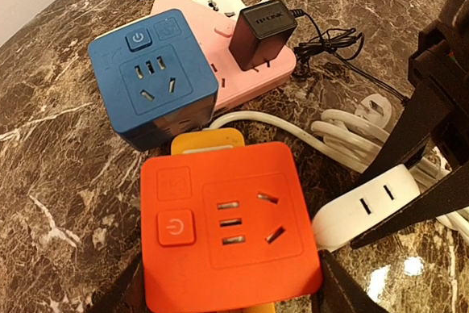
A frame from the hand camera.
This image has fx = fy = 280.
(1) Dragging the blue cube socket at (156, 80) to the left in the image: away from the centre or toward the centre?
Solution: away from the centre
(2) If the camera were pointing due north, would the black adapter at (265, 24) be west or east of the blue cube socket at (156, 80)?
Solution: east
